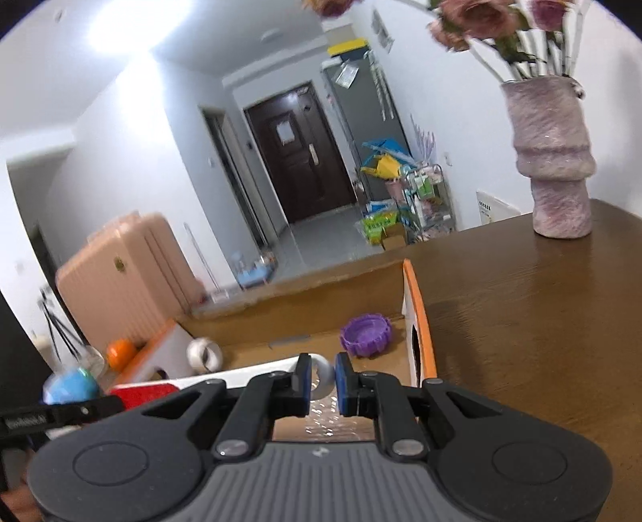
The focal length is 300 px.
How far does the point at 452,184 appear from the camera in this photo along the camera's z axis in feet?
5.12

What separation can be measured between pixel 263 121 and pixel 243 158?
830 millimetres

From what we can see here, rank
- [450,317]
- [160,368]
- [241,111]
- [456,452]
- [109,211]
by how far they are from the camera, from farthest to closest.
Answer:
[241,111] > [109,211] > [160,368] > [450,317] > [456,452]

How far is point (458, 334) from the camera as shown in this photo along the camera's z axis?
0.879ft

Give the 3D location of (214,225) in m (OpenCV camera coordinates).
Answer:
(-1.026, -0.604, 2.646)

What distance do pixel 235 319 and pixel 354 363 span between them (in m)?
0.16

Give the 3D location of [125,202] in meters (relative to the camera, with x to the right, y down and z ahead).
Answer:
(-2.024, -0.899, 2.477)

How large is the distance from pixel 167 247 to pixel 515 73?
634 mm

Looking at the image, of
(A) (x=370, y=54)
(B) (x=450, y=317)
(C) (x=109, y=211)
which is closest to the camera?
(B) (x=450, y=317)

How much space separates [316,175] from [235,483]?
15.080ft

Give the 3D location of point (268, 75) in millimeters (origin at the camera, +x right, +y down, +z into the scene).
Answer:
(-809, -3200, 3569)

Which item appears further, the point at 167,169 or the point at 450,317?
the point at 167,169

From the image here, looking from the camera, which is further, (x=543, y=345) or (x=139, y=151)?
(x=139, y=151)

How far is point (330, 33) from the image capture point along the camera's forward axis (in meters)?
2.46

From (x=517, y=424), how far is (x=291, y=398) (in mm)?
67

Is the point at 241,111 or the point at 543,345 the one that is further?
the point at 241,111

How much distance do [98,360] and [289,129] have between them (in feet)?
14.20

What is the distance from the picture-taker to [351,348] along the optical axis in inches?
11.18

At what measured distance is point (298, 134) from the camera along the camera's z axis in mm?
4024

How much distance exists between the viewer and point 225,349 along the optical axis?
386mm

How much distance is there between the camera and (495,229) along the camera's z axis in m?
0.43

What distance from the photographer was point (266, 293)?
0.53m

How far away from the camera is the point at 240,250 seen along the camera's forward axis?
308.3cm
